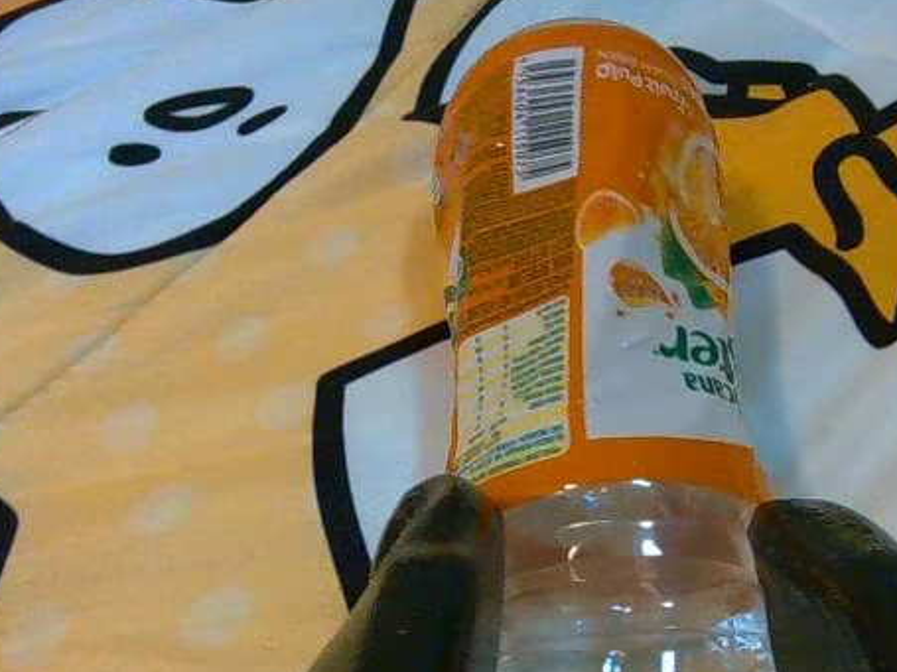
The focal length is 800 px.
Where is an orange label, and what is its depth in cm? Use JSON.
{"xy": [580, 219], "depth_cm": 12.9}
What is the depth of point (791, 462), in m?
0.130
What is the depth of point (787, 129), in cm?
17.8
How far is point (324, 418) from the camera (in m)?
0.147
